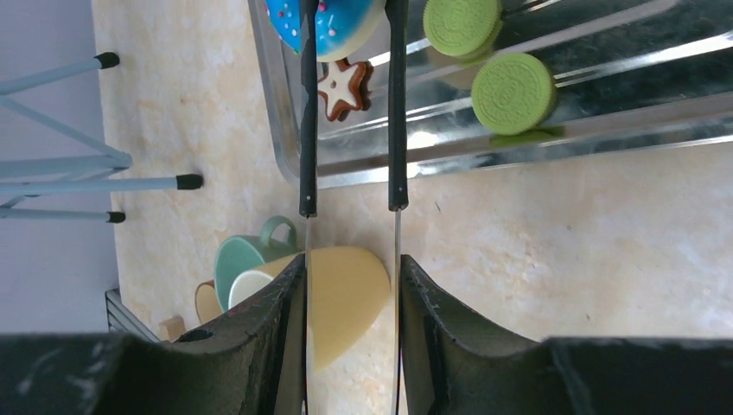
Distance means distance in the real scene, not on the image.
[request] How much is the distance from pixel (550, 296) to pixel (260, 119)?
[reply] Pixel (550, 296) and pixel (260, 119) are 287 millimetres apart.
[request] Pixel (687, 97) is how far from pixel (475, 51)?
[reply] The Euclidean distance from pixel (475, 51) to pixel (687, 97) measures 107 millimetres.
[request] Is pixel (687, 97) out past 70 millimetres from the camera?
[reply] Yes.
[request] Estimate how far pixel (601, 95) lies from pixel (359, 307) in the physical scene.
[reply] The 3D distance between pixel (359, 307) and pixel (601, 95) comes to 192 millimetres.
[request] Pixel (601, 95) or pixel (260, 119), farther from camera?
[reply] Out of pixel (601, 95) and pixel (260, 119), the one further from the camera is pixel (260, 119).
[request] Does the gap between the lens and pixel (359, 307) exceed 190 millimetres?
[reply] Yes.
